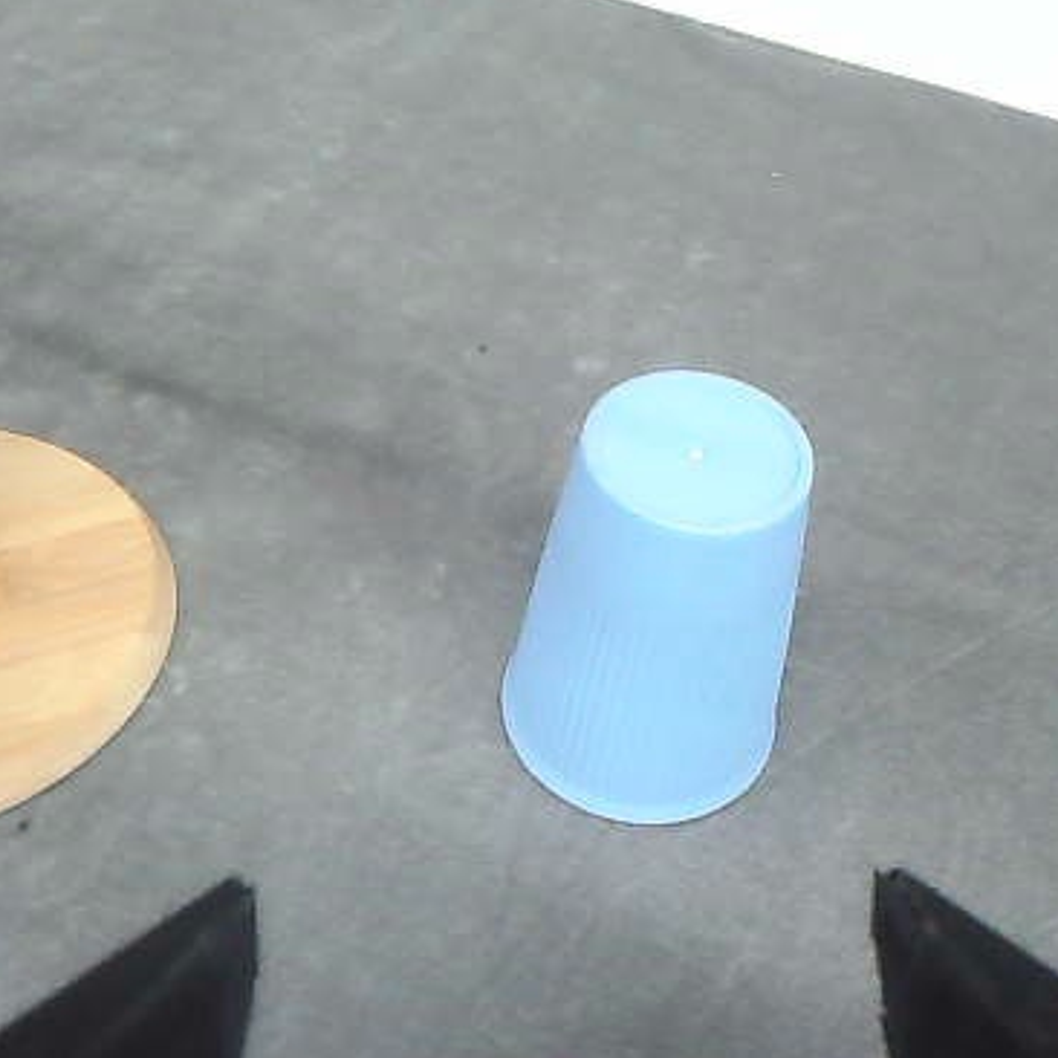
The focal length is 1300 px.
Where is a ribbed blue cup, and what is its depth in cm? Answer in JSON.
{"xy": [646, 666], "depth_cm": 33.3}
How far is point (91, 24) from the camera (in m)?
0.623
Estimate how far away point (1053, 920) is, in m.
0.367
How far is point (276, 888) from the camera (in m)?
0.350
